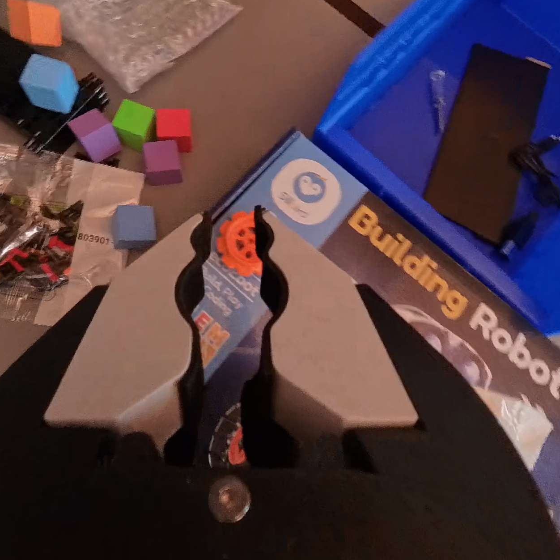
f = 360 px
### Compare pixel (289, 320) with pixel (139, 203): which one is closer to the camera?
pixel (289, 320)

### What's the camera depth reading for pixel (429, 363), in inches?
3.2

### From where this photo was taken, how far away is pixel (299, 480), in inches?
2.2

